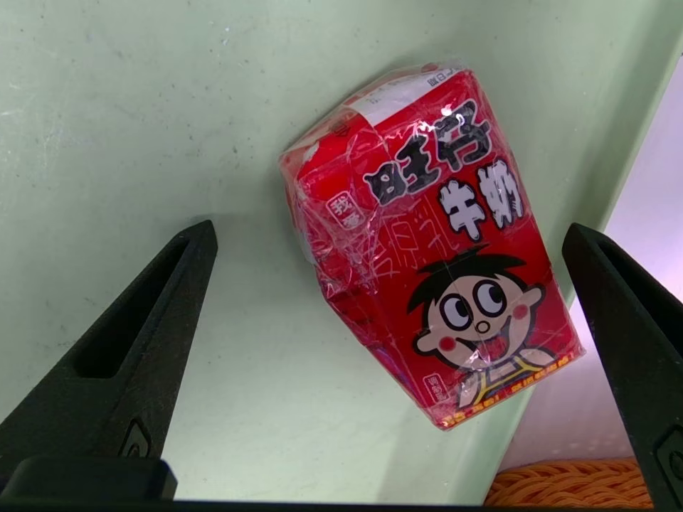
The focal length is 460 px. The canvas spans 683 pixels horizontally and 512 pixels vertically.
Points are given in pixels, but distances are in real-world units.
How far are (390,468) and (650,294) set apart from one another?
0.410 feet

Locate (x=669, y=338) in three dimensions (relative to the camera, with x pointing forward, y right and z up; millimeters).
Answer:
(83, 60, -15)

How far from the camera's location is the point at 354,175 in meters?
0.101

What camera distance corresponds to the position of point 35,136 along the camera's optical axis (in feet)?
0.343

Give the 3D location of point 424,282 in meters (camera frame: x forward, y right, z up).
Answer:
(0.116, 0.021, -0.007)

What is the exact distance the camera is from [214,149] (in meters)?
0.116

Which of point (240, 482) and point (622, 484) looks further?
point (622, 484)

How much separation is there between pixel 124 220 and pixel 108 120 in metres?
0.024

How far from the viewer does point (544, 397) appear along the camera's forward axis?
0.194 m

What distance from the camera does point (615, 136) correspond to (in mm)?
142

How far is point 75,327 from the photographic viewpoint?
124 mm

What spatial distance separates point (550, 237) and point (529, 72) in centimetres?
5.5

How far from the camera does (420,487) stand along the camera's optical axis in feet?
0.619

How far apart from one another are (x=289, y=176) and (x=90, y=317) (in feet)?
0.223

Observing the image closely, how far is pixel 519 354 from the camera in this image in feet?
0.399

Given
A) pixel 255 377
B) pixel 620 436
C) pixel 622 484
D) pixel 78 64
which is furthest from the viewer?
pixel 620 436

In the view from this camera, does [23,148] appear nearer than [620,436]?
Yes

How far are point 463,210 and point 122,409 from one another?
0.080 meters

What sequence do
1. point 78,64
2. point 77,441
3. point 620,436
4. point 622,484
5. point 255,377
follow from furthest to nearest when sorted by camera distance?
point 620,436, point 622,484, point 255,377, point 78,64, point 77,441

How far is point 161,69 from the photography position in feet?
0.348

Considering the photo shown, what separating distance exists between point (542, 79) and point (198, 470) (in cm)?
16.4

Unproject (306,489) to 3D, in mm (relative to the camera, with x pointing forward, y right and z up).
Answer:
(173, -13, -88)

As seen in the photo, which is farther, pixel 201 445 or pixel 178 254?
pixel 201 445
